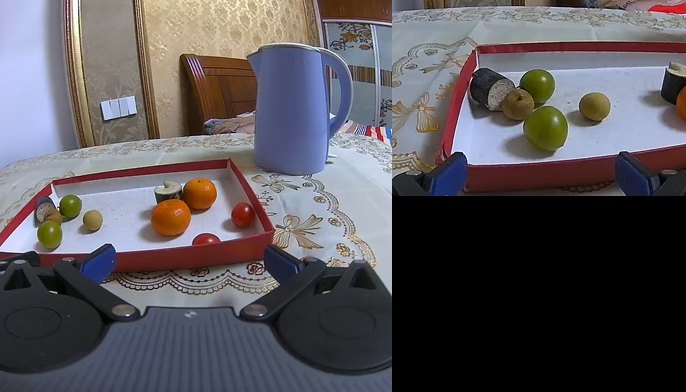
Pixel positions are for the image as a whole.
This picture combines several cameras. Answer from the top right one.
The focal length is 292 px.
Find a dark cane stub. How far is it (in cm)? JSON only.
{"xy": [489, 87], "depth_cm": 25.6}
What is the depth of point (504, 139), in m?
0.239
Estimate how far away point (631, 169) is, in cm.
11.6
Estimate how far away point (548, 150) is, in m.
0.228
